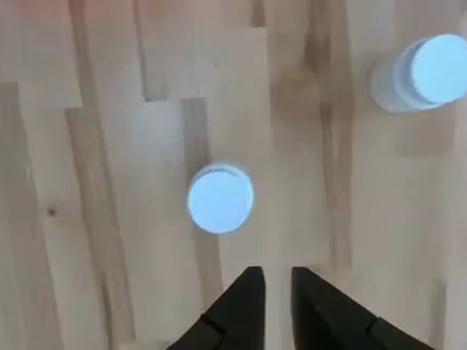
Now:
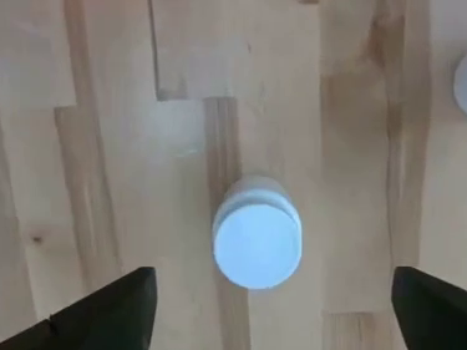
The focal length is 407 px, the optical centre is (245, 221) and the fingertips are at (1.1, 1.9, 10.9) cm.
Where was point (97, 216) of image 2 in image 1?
[100, 193]
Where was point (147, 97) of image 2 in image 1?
[137, 99]
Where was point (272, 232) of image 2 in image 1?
[228, 191]
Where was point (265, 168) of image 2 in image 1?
[229, 152]
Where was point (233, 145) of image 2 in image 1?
[204, 134]
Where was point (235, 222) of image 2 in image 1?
[201, 185]
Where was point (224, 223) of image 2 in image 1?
[193, 188]
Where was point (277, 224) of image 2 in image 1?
[232, 186]
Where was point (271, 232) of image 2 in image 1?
[228, 191]
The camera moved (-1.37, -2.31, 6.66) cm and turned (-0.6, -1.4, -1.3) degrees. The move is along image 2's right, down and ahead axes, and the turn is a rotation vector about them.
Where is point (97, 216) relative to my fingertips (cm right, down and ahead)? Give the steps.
Same point in image 1: (100, 193)
Lens distortion: small
Corrected for the turn = (100, 193) rotated by (0.6, 1.4, 1.3) degrees = (112, 186)
Disparity in y = 186 - 216 = -30 px
Pixels from centre = 186 - 221 = -35 px
Depth = (focal length * move down - pixels from centre * move ahead) / disparity = (407 * (-2.31) - (-35) * 6.66) / (-30) = (-940.17 - (-233.1)) / (-30) = -707.07 / (-30) = 23.6 cm
Right of the camera = (x - centre x) * depth / focal length = (97 - 245) * 23.6 / 407 = -8.6 cm
Down from the camera = (y - centre y) * depth / focal length = (216 - 221) * 23.6 / 407 = -0.3 cm
From the fingertips = (right, down, depth) - fingertips = (-8.6, -0.3, 23.6) - (1.1, 1.9, 10.9) = (-9.7, -2.2, 12.7) cm
Between the fingers? no
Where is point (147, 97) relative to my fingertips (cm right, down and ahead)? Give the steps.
Same point in image 1: (137, 99)
Lens distortion: small
Corrected for the turn = (137, 99) rotated by (0.6, 1.4, 1.3) degrees = (150, 93)
Disparity in y = 93 - 97 = -4 px, too small to triangulate
Estimated depth ~ 21.7 cm
Right of the camera = (x - centre x) * depth / focal length = (147 - 245) * 21.7 / 407 = -5.2 cm
Down from the camera = (y - centre y) * depth / focal length = (97 - 221) * 21.7 / 407 = -6.6 cm
From the fingertips = (right, down, depth) - fingertips = (-5.2, -6.6, 21.7) - (1.1, 1.9, 10.9) = (-6.3, -8.5, 10.8) cm
Between the fingers? no
